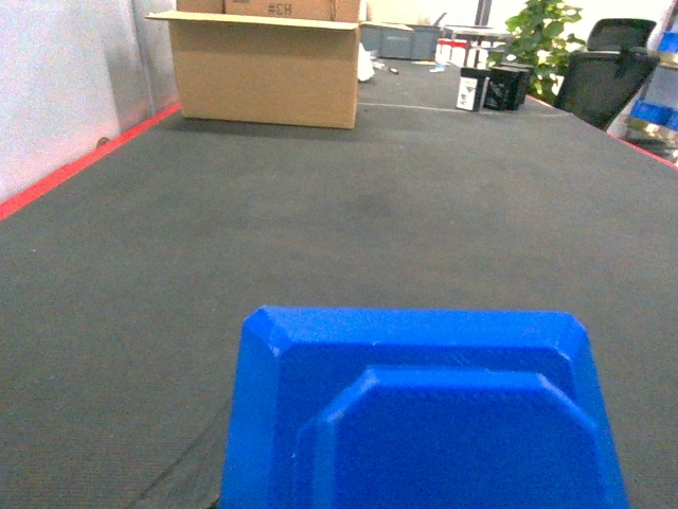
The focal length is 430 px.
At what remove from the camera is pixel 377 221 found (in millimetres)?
663

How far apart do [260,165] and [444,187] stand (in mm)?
364

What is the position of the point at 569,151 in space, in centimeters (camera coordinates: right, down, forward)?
(56.6, -29.5, 109.2)

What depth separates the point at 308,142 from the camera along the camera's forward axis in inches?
39.60

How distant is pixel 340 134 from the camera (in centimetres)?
108.8

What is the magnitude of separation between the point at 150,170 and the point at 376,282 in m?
0.534

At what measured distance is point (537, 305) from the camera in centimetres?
49.2

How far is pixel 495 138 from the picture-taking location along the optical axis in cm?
115.6

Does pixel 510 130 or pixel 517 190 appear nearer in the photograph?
pixel 517 190

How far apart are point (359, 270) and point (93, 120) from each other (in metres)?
0.726

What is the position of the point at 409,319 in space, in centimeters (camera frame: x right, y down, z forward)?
(1.2, 1.1, 8.7)

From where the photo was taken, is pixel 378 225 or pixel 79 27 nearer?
pixel 378 225

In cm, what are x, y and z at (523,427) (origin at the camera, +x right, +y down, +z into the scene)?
(2.5, 2.4, 6.2)

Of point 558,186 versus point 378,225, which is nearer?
point 378,225

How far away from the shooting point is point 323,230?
627 mm

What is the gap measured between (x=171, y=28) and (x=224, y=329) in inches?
35.72

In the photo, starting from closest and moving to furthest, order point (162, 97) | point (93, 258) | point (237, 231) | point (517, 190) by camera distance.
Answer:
1. point (93, 258)
2. point (237, 231)
3. point (517, 190)
4. point (162, 97)

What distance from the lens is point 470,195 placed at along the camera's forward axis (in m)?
0.784

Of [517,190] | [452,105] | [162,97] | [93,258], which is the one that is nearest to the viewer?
[93,258]

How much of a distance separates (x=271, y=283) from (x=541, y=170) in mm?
722

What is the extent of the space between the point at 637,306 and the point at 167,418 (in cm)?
51.7

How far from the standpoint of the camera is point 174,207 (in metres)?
0.671

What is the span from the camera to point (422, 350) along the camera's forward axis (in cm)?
7.9
